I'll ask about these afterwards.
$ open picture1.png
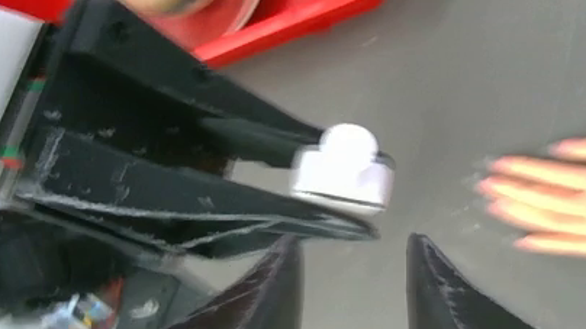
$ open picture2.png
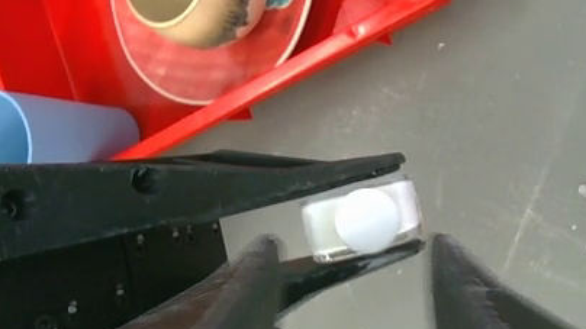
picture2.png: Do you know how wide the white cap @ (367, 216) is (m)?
0.019 m
